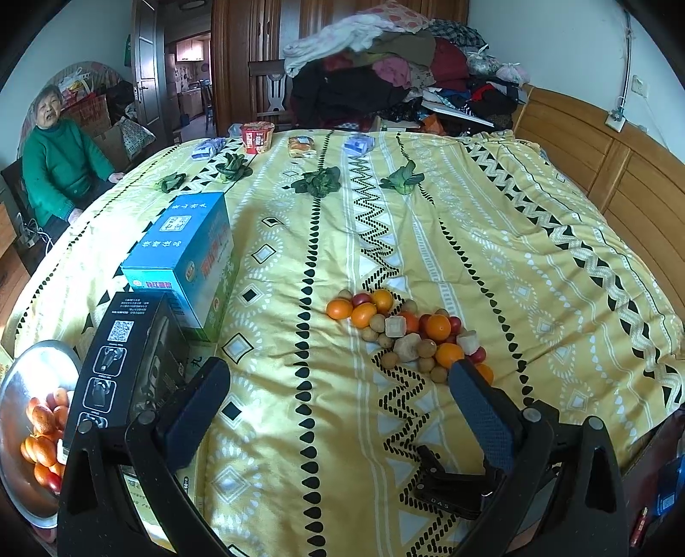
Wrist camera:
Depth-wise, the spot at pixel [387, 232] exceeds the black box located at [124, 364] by 397 mm.
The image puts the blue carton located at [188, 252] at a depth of 256 mm.
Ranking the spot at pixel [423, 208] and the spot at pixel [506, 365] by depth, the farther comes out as the spot at pixel [423, 208].
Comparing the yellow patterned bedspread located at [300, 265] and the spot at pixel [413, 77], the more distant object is the spot at pixel [413, 77].
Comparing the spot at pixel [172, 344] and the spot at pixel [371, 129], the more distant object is the spot at pixel [371, 129].
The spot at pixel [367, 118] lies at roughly 1258 mm from the camera.
